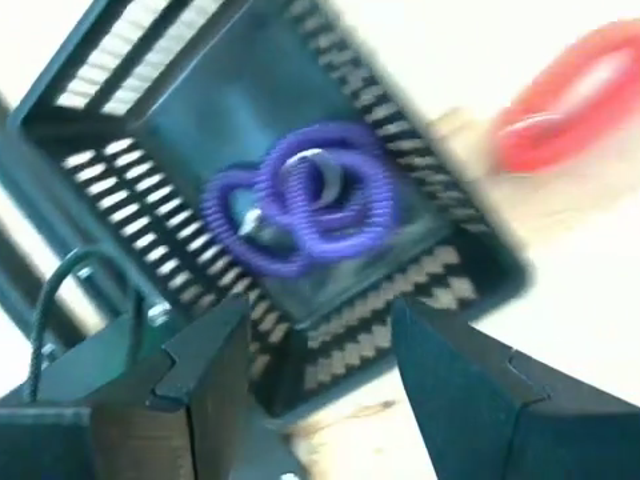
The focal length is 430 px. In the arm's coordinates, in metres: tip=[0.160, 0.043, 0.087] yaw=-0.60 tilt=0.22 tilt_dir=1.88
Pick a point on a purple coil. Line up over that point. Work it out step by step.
Purple coil: pixel (339, 232)
Where the gripper would land: (331, 261)
Error right in the image: about 0.002 m
Error up in the image: about 0.010 m
Image right, in the arm's axes = (cos(yaw), sin(yaw)) = (cos(-0.60), sin(-0.60)) = (0.825, -0.565)
Image up, in the arm's axes = (-sin(yaw), cos(yaw)) = (0.565, 0.825)
Move = error right * image right + error up * image up = 0.002 * (0.825, -0.565) + 0.010 * (0.565, 0.825) = (0.007, 0.007) m
Target = tip + move = (0.160, 0.043) + (0.007, 0.007) = (0.167, 0.050) m
Length of the move = sqrt(0.007^2 + 0.007^2) = 0.010 m
Lined up before moving (within 0.02 m)? 0.010 < 0.02, so yes
